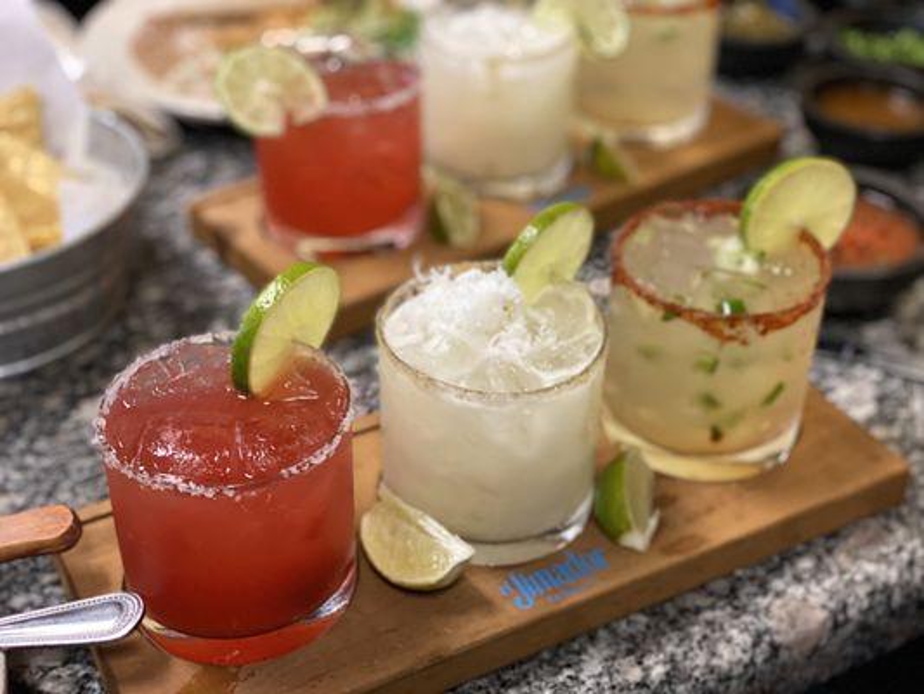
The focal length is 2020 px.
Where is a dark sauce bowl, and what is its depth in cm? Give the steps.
Location: (858, 134)
Edges: (800, 80), (923, 153)
Size in the image = √((923 − 800)² + (153 − 80)²) = 143 px
Actual size ≈ 7.3 cm
Depth = focal length × actual size / size in the image = 2020 × 7.3 / 143 = 103.1 cm
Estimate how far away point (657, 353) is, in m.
0.758
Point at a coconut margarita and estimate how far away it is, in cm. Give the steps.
Location: (493, 406)
Edges: (468, 268), (517, 559)
Size in the image = √((517 − 468)² + (559 − 268)²) = 295 px
Actual size ≈ 10.4 cm
Depth = focal length × actual size / size in the image = 2020 × 10.4 / 295 = 71.2 cm
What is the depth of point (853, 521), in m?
0.787
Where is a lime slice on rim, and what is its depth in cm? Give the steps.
Location: (283, 325)
Edges: (234, 386), (328, 268)
Size in the image = √((328 − 234)² + (386 − 268)²) = 151 px
Actual size ≈ 5.1 cm
Depth = focal length × actual size / size in the image = 2020 × 5.1 / 151 = 68.2 cm
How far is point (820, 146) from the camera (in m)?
1.039
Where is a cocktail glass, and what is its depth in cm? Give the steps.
Location: (231, 502)
Edges: (196, 339), (266, 658)
Size in the image = √((266 − 196)² + (658 − 339)²) = 327 px
Actual size ≈ 11.0 cm
Depth = focal length × actual size / size in the image = 2020 × 11.0 / 327 = 68.0 cm
